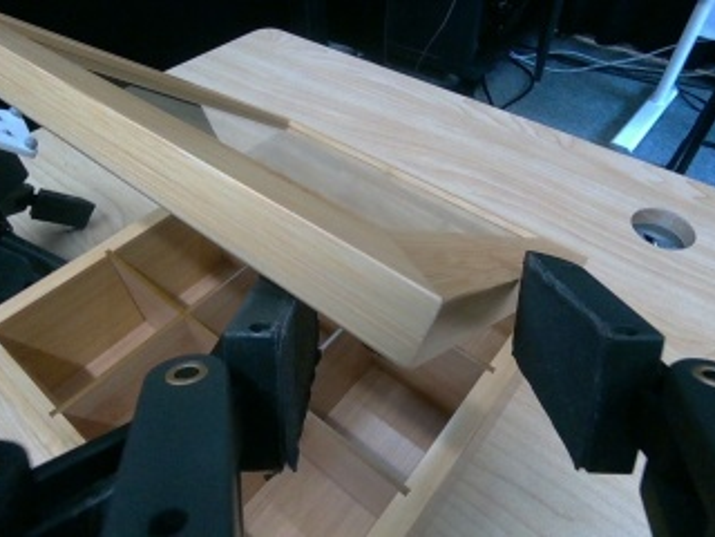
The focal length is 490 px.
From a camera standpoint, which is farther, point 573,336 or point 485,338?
point 485,338

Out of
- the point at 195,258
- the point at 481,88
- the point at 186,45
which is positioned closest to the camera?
the point at 195,258

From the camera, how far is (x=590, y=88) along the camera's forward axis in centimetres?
170.3

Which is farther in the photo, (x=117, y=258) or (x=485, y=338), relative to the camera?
(x=485, y=338)

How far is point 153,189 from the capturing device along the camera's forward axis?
10.4cm

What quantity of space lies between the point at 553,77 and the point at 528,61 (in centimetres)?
12.0

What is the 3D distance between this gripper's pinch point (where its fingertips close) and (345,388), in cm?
18.7

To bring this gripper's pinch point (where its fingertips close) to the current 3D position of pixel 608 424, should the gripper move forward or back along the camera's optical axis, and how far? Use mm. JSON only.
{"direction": "back", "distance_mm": 40}

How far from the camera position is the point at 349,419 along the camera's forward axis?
11.06 inches

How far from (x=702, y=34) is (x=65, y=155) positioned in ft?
5.684

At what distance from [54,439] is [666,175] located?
502 millimetres

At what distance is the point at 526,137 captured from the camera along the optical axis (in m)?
0.483

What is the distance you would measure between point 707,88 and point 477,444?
1952mm

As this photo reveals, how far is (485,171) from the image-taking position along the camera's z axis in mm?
447

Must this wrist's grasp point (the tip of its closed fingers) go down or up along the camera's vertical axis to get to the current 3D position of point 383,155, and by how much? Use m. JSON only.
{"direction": "up", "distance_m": 0.115}

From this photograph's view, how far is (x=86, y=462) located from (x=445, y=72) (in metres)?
1.785

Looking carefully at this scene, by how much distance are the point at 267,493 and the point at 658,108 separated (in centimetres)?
172.8

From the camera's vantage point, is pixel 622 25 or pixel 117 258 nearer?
pixel 117 258

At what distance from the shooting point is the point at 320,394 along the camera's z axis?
0.865 ft

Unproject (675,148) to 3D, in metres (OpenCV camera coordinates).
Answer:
(0.971, -0.365, 1.446)

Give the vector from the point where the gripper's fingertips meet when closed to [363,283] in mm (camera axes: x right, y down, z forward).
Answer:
(-11, -4, -32)

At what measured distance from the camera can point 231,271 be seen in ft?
1.165

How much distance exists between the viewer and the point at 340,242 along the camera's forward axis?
0.081 m

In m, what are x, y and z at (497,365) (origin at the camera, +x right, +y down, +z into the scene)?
(0.066, 0.046, 0.228)

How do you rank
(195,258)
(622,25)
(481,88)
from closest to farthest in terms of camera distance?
(195,258) < (481,88) < (622,25)

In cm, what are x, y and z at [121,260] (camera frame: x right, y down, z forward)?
(-13.6, -0.5, 28.3)

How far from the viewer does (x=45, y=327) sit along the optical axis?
0.894 feet
